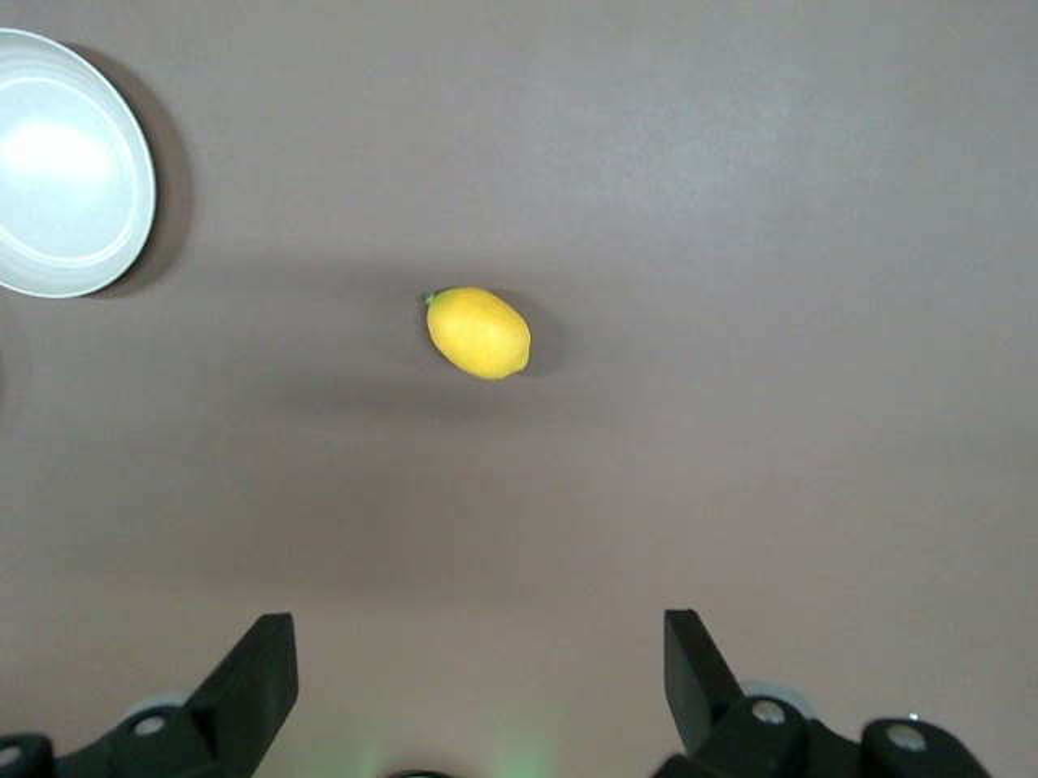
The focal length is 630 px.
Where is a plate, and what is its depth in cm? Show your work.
Position in the image: (77, 170)
Edge pixels: (77, 55), (77, 295)
Size in the image = 295 - 55 = 240 px
Physical size ≈ 18.8 cm
Distance = focal length · physical size / size in the image = 630 · 18.8 / 240 = 49.4 cm
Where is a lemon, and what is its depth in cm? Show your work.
Position in the image: (477, 331)
Edge pixels: (430, 333), (529, 333)
Size in the image = 529 - 430 = 99 px
Physical size ≈ 7.8 cm
Distance = focal length · physical size / size in the image = 630 · 7.8 / 99 = 49.6 cm
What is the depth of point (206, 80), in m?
0.49
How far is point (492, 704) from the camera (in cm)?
64.8
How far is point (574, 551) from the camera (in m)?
0.59
